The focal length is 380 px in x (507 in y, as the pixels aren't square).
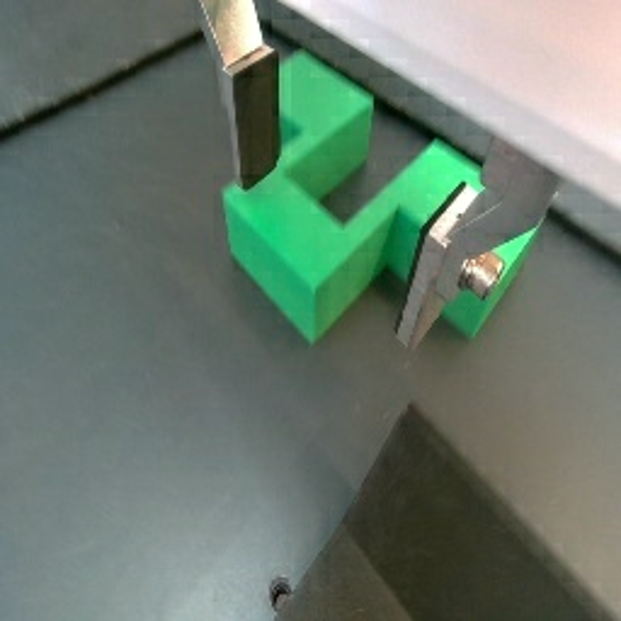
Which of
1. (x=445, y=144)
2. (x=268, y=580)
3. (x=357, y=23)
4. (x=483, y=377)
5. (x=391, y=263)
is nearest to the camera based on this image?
(x=357, y=23)

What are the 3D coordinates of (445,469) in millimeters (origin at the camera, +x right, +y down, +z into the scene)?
(42, 35, 111)

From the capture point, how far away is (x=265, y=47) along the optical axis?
14.7cm

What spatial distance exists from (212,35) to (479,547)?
0.153 metres

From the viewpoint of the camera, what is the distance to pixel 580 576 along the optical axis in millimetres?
131

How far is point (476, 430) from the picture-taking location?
0.156 metres

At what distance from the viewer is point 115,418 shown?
15.7cm

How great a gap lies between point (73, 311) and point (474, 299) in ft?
0.611

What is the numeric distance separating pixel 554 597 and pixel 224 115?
0.842ft

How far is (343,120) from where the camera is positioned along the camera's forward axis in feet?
0.676

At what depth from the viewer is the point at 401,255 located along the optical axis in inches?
7.35

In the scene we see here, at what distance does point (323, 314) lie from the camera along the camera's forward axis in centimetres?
16.7

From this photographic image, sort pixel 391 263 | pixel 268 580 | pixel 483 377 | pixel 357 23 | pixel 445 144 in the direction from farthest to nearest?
1. pixel 445 144
2. pixel 391 263
3. pixel 483 377
4. pixel 268 580
5. pixel 357 23

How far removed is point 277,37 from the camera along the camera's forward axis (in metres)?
0.311

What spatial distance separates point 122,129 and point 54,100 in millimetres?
50

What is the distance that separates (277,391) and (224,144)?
0.463ft

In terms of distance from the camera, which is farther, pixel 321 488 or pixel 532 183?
pixel 321 488

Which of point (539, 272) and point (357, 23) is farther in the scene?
point (539, 272)

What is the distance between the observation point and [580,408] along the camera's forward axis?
0.528ft

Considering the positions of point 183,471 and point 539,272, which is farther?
point 539,272

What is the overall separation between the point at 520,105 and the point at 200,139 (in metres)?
0.221

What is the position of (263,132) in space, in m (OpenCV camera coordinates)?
(-0.017, -0.057, 0.160)

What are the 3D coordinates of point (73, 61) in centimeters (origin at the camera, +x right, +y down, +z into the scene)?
(-15.9, -13.1, 26.0)
